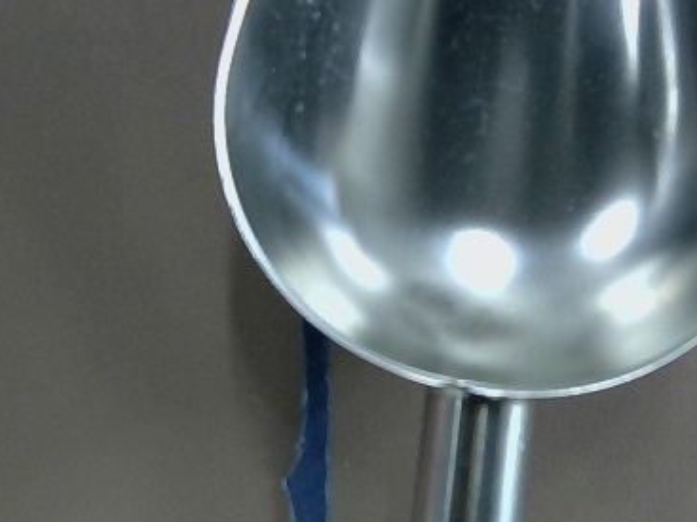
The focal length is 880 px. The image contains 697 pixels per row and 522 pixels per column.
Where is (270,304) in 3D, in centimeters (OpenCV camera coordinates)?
(-1.6, 0.9, 19.1)

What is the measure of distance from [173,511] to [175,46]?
0.099 m

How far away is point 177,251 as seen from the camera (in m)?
0.192

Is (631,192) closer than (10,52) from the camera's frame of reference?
Yes

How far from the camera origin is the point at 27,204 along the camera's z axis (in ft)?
0.638

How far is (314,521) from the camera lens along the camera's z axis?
0.191 meters

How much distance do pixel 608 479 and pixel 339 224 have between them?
8.3cm

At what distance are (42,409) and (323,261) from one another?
0.252 ft

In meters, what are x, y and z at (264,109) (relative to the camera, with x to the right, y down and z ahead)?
(-0.014, -0.027, 0.156)

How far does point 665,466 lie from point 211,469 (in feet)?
0.322

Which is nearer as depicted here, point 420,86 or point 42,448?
point 420,86

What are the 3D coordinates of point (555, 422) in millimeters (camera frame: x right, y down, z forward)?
(45, 35, 186)

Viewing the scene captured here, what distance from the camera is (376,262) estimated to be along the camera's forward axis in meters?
0.163

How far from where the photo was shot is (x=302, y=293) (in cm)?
15.9

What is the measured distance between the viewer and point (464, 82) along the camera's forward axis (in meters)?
0.171

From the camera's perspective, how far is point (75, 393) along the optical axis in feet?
0.639

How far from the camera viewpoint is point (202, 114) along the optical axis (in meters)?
0.191

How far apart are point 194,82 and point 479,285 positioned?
0.249 ft

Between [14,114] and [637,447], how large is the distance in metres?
0.151

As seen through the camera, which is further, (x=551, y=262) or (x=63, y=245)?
(x=63, y=245)

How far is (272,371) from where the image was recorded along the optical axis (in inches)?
7.51
